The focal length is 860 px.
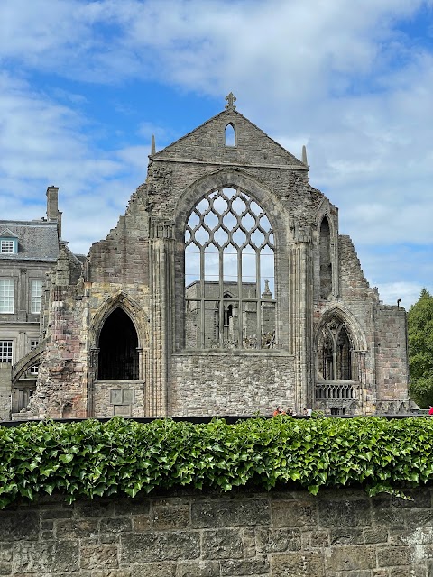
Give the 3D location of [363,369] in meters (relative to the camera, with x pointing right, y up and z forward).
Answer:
(5.31, -2.93, 31.16)

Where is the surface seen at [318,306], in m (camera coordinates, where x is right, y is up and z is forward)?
(3.67, -0.66, 30.80)

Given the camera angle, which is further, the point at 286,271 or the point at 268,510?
the point at 286,271

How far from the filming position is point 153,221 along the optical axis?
1156 inches

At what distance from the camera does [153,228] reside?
96.0ft

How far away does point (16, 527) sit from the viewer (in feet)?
28.8

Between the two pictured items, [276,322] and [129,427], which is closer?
[129,427]

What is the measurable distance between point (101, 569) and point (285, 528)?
6.73 ft

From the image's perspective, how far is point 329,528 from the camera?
379 inches

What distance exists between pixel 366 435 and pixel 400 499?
0.87 m

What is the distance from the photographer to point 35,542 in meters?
8.80

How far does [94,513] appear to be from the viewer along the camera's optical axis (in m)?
8.98

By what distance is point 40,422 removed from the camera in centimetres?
950

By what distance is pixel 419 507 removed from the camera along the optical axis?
999cm

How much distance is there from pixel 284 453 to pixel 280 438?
165 mm

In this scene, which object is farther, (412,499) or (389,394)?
(389,394)

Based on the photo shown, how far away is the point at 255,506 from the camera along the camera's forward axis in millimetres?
9469

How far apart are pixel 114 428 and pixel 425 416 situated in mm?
4239

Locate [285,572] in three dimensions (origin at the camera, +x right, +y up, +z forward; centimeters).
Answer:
(76, -311, 941)

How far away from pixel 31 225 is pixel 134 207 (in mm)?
19693

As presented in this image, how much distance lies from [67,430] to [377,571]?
3.85m
